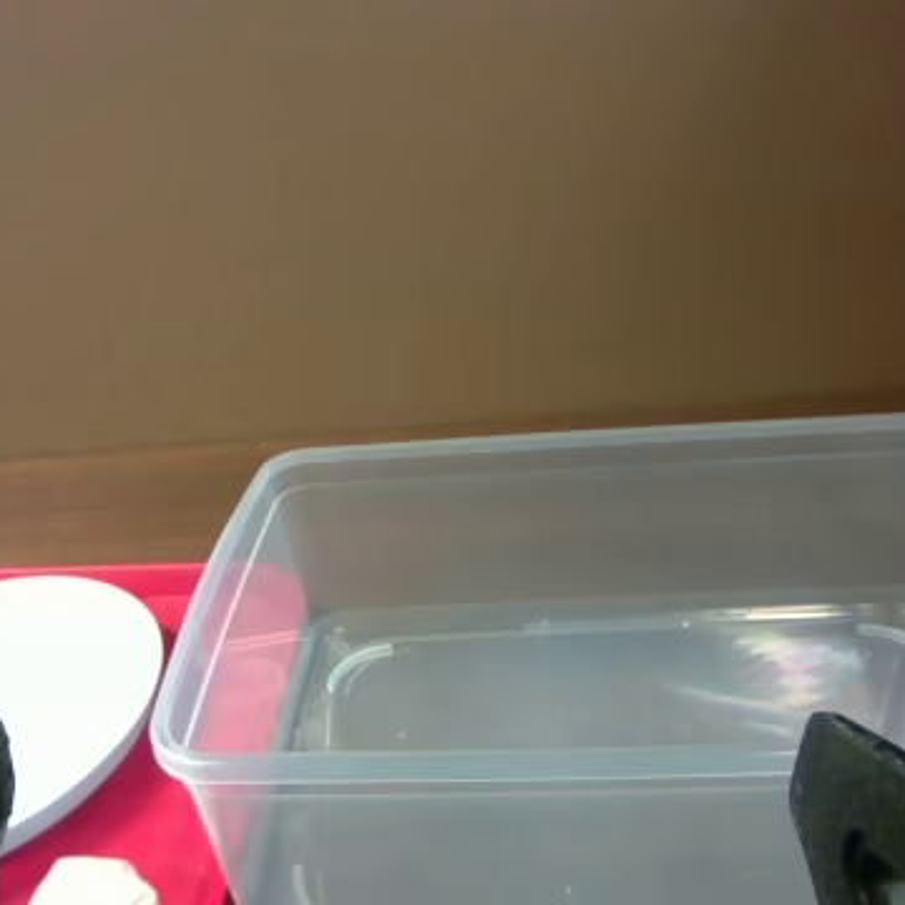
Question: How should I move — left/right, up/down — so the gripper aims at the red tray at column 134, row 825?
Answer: 10.4 cm to the left / 18.9 cm down.

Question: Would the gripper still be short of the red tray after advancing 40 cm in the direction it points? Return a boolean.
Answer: False

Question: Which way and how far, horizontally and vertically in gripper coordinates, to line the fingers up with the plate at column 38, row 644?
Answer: 18.1 cm to the left / 18.3 cm down.

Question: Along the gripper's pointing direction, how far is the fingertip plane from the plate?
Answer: 25.2 cm.

